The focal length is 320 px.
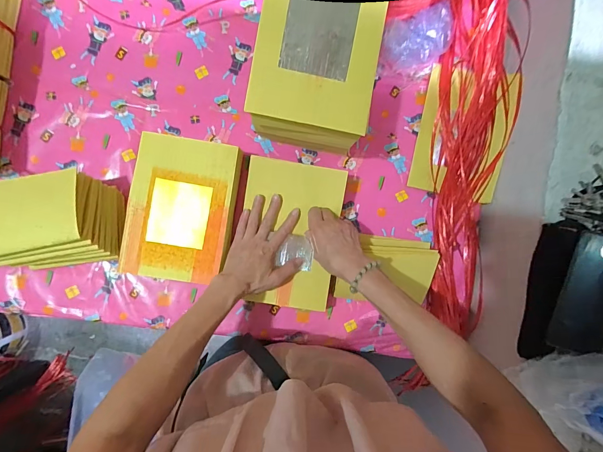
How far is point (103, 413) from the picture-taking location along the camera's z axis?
0.290 meters

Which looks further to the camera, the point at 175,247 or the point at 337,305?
the point at 337,305

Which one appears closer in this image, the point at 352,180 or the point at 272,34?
the point at 272,34

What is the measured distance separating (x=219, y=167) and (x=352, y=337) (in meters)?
0.382

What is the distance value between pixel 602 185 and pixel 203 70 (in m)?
0.658

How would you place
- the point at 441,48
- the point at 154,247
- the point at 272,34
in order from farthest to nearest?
the point at 441,48 > the point at 154,247 > the point at 272,34

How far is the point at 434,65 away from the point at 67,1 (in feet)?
2.172

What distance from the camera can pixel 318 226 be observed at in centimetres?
49.4

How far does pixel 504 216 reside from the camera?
576mm

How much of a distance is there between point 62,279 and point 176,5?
52.5 centimetres

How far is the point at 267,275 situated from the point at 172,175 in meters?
0.219

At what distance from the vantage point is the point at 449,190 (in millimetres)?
602

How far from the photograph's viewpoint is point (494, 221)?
600 mm

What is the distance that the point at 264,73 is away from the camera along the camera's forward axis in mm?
422

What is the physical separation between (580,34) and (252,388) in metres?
0.698

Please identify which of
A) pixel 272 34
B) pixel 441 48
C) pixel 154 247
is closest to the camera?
pixel 272 34

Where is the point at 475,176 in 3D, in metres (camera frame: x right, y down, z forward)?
(0.320, -0.090, 0.605)

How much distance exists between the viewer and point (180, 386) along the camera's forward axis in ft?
1.181

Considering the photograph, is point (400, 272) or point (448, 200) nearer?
point (400, 272)

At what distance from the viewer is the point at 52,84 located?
0.560 metres

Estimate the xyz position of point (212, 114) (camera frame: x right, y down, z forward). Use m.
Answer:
(-0.162, -0.201, 0.585)

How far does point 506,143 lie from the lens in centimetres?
59.4

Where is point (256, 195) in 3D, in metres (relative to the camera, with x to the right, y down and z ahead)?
(-0.075, -0.050, 0.533)
